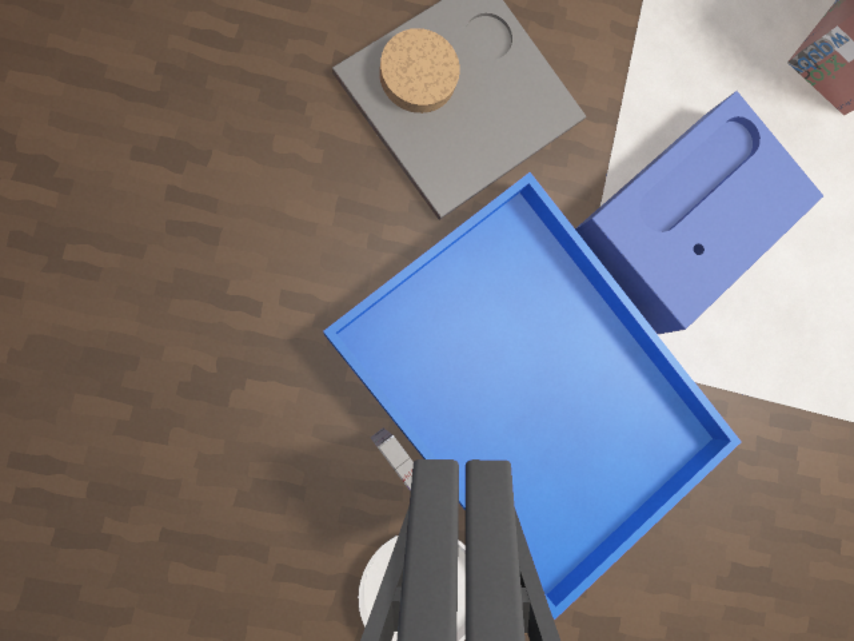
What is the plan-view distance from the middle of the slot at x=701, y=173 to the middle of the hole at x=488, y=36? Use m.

0.165

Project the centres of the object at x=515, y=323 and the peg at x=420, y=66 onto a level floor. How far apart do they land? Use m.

0.218

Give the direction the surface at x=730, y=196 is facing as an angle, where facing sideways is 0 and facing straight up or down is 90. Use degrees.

90

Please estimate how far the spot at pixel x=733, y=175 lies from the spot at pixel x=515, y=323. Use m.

0.172

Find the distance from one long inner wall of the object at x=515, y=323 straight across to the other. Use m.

0.154

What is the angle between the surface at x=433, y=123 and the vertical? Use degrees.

90

